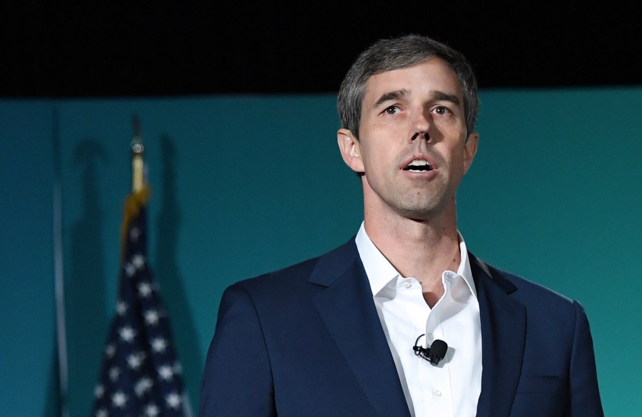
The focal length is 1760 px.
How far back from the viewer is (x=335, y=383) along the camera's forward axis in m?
3.49

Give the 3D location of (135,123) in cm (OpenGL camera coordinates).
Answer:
(-75, 34, -713)

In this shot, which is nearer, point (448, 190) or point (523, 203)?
point (448, 190)

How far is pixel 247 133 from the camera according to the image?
7.31 m

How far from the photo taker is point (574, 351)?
3854 mm

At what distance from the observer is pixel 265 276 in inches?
153

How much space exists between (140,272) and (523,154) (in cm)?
170

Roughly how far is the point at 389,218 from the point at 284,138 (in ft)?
11.5

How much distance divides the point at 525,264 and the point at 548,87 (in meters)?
0.78

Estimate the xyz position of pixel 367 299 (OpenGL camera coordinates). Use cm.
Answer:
(10, -19, -372)

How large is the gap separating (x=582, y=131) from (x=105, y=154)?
6.51 ft

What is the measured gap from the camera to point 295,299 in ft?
12.3

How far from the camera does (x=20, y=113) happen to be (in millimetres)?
7027

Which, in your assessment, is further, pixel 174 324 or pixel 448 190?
pixel 174 324

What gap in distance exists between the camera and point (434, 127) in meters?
3.79

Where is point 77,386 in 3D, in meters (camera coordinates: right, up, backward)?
(-0.97, -0.71, -7.01)

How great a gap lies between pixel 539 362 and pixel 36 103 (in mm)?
3737

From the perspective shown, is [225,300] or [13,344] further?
[13,344]

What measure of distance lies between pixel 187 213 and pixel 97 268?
1.41ft

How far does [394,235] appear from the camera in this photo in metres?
3.86

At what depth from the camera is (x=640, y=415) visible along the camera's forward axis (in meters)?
7.22
